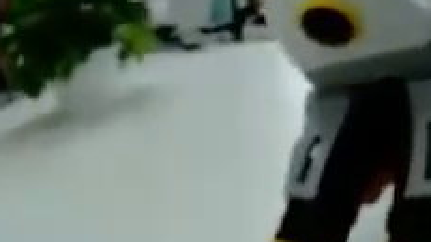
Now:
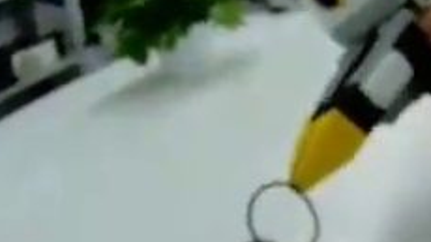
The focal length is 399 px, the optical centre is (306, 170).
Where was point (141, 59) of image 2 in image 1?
[34, 92]
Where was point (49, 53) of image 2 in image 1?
out of view
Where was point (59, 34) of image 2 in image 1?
out of view
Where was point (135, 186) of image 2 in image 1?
out of view
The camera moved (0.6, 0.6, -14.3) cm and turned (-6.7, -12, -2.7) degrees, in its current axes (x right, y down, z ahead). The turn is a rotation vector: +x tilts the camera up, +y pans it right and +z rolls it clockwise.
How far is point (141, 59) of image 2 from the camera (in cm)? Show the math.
In image 1: (34, 92)
Lens distortion: too large to triangulate
Depth ≈ 84.7 cm
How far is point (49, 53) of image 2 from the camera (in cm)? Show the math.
In image 1: out of view, so can't triangulate
Depth ≈ 215.4 cm
